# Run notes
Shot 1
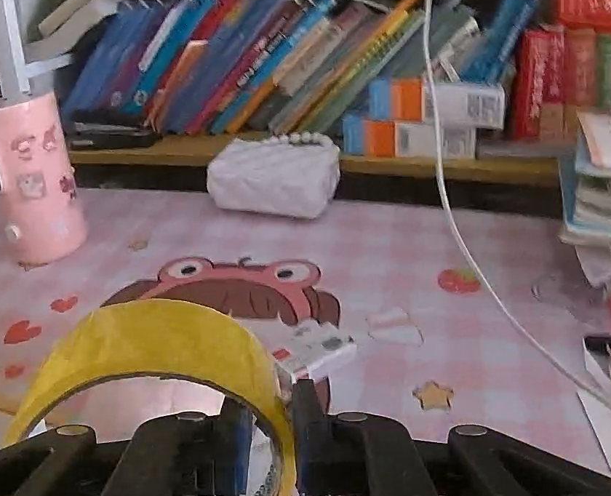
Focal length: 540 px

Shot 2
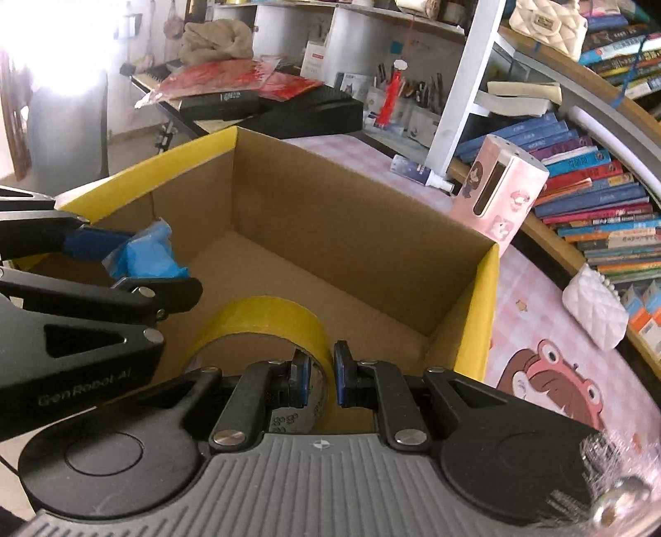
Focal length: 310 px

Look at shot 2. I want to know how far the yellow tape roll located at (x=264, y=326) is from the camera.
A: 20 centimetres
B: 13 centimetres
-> B
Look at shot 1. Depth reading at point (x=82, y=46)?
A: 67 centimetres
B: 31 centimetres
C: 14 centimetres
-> A
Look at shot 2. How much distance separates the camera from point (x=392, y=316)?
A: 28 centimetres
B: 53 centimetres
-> A
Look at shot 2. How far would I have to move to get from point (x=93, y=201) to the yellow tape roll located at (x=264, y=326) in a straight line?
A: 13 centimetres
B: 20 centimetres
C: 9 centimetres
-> A
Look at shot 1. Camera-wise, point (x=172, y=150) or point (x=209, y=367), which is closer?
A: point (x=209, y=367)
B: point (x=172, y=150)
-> A
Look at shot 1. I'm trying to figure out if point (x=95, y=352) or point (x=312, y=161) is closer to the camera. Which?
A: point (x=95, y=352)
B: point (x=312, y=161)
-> A
